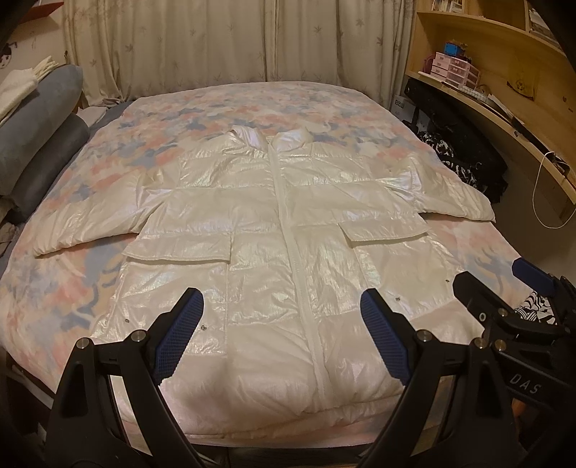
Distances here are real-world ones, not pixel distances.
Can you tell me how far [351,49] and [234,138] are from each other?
145.2cm

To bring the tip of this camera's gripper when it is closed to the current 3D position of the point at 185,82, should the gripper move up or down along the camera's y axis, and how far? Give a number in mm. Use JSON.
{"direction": "up", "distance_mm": 1198}

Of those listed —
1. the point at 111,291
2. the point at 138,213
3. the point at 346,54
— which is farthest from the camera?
the point at 346,54

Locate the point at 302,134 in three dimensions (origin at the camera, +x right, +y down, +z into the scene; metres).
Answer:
(0.049, -0.283, 0.621)

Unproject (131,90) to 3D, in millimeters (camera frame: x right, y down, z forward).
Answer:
(-1334, -1189, 1255)

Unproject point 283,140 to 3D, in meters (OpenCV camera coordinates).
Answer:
(-0.010, -0.254, 0.597)

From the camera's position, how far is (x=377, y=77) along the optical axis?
1.29 meters

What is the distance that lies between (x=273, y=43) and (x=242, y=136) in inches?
49.76

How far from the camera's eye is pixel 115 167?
0.58 m

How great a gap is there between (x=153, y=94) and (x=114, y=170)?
4.266 feet

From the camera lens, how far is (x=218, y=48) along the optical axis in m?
1.18

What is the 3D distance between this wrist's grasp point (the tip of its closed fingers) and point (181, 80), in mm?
1885

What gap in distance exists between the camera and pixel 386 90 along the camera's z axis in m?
1.33

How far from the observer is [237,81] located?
1389 millimetres

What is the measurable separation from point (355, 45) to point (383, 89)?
1.396 ft

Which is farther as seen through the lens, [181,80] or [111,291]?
[181,80]

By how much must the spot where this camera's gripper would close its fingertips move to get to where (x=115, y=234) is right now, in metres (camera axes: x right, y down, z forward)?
(-0.375, -0.022, 0.247)

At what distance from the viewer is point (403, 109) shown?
1.40 meters

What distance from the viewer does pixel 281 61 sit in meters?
1.30

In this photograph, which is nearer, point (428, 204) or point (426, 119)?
point (428, 204)

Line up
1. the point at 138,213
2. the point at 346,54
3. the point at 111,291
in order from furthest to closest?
the point at 346,54
the point at 138,213
the point at 111,291

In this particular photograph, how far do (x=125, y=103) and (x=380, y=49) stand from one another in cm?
215.4

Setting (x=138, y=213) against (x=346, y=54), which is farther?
(x=346, y=54)

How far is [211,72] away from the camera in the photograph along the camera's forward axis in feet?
4.29

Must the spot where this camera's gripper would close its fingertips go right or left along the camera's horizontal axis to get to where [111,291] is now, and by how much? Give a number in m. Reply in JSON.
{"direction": "left", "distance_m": 0.307}

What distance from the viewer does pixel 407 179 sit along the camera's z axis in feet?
1.66

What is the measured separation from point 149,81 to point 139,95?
160mm
